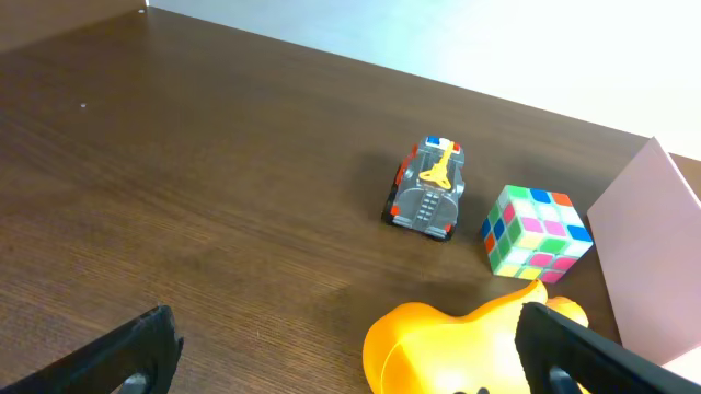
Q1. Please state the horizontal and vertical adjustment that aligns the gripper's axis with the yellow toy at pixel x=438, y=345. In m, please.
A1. 0.046 right, then 0.080 down

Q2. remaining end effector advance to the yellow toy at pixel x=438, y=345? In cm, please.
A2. 6.4

